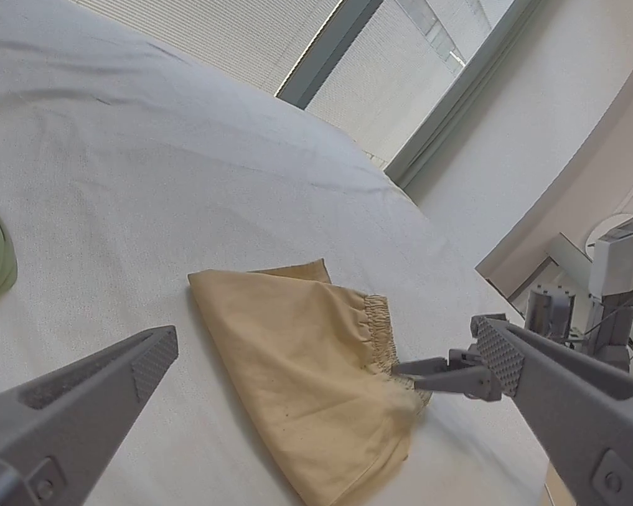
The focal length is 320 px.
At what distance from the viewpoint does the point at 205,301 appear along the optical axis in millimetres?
309

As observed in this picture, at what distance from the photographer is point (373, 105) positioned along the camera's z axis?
166.6 centimetres

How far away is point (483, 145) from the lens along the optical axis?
1829mm

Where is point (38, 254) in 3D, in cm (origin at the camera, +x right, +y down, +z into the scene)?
(-24.4, 1.6, 23.7)

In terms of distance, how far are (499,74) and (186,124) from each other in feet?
6.658

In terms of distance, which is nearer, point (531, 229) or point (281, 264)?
point (281, 264)

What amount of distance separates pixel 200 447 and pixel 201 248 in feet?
0.735

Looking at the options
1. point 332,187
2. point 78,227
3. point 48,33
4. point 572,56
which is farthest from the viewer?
point 572,56

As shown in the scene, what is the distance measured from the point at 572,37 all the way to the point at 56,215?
251.3 cm

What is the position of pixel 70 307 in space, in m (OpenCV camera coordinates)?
(-0.202, 0.056, 0.235)

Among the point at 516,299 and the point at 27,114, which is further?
the point at 516,299

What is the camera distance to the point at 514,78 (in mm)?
1640

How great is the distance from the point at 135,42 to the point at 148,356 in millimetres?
981

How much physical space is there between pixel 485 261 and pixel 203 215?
1.999 meters

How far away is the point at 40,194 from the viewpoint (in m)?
0.266

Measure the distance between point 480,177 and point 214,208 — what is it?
74.39 inches

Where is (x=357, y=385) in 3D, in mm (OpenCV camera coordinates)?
(42, 142, 343)

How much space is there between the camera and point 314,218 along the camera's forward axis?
64.4 cm

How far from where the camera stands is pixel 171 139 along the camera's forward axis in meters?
0.505

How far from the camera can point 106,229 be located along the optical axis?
0.305 meters

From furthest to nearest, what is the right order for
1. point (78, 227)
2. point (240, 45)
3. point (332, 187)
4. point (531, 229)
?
point (531, 229)
point (240, 45)
point (332, 187)
point (78, 227)

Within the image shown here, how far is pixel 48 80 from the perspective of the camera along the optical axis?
1.184ft

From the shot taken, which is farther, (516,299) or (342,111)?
(516,299)
